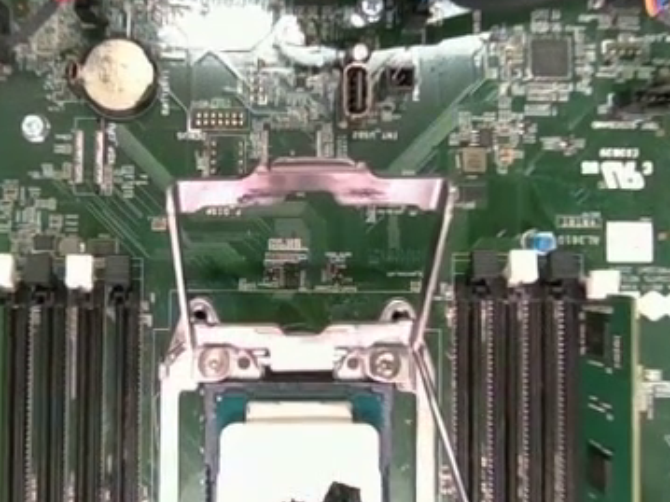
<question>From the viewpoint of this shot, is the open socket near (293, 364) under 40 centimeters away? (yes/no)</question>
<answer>Yes.</answer>
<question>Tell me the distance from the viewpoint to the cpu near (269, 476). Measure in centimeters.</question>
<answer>19.9 centimeters.</answer>
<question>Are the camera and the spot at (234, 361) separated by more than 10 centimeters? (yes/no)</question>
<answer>Yes.</answer>
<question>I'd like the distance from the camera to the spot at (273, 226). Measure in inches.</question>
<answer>8.2 inches.</answer>
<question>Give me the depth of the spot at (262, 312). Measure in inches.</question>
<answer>8.2 inches.</answer>
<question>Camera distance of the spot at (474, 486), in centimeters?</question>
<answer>21.2 centimeters.</answer>
